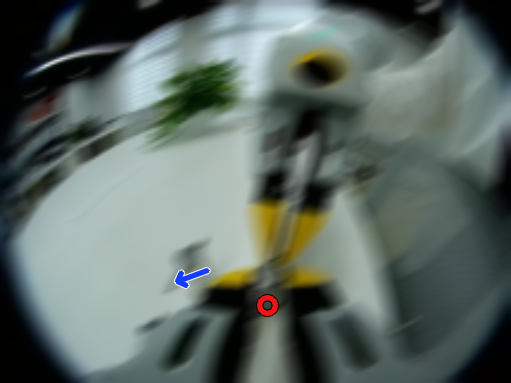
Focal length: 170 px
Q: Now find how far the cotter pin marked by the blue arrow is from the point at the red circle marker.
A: 7.9 centimetres
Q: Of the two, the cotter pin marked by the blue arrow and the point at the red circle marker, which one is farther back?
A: the point at the red circle marker
